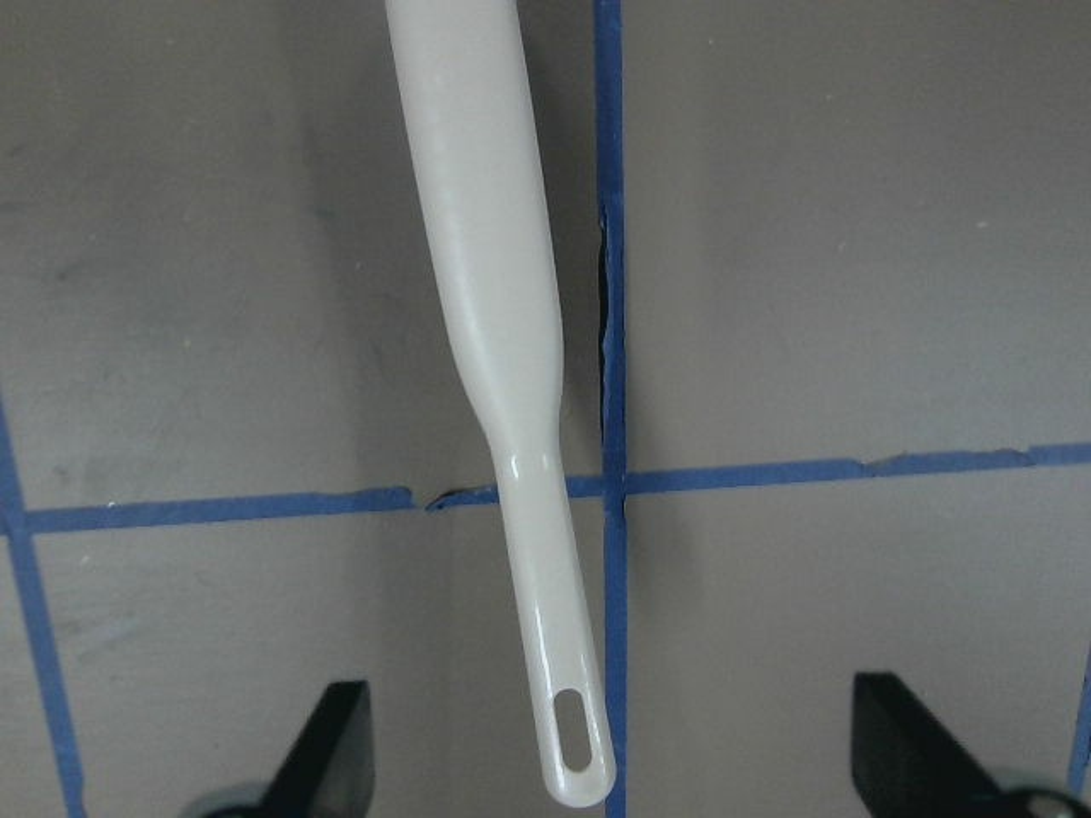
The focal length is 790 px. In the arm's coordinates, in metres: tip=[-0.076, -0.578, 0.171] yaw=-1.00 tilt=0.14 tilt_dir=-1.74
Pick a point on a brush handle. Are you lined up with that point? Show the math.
Brush handle: pixel (461, 63)
Where the gripper would land: (555, 530)
Gap right in the picture ≈ -0.027 m
Gap up in the picture ≈ 0.145 m
Picture right, in the arm's axes = (cos(yaw), sin(yaw)) = (cos(-1.00), sin(-1.00)) = (0.540, -0.841)
Picture up, in the arm's axes = (-sin(yaw), cos(yaw)) = (0.841, 0.540)
Move = gap right × picture right + gap up × picture up = -0.027 × (0.540, -0.841) + 0.145 × (0.841, 0.540) = (0.107, 0.101) m
New position = tip + move = (-0.076, -0.578) + (0.107, 0.101) = (0.031, -0.477) m
Length of the move = √(0.107² + 0.101²) = 0.147 m
Lined up (within 0.02 m)? 0.147 ≥ 0.02, so no
